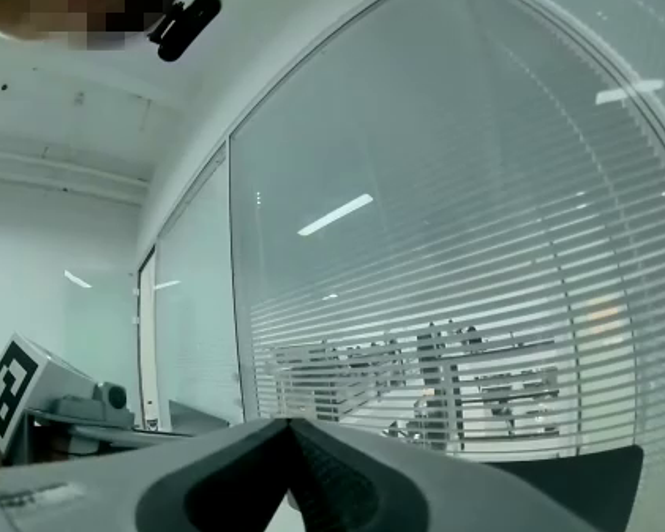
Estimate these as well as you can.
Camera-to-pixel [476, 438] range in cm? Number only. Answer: 34.4
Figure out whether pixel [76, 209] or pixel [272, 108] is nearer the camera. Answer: pixel [272, 108]
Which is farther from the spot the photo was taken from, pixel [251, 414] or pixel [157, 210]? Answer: pixel [157, 210]
